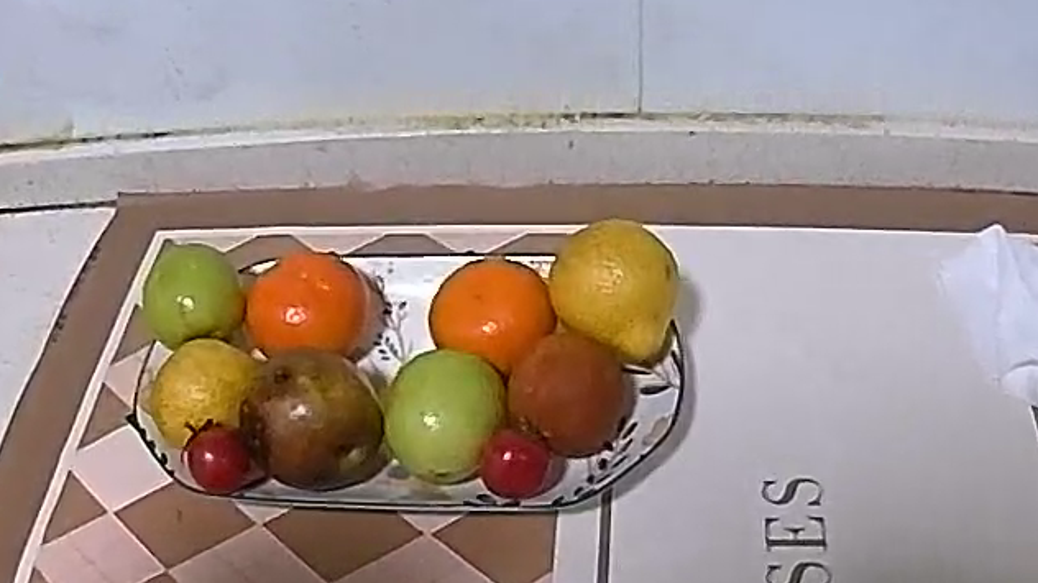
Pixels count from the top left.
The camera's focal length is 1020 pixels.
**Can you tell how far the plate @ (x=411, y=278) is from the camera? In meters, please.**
Maybe 0.548 m.

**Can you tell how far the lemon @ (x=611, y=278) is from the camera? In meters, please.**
Maybe 0.461 m.

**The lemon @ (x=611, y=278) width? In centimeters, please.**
About 6.0 cm across.

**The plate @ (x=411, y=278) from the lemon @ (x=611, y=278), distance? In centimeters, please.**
About 13.2 cm, straight-line.

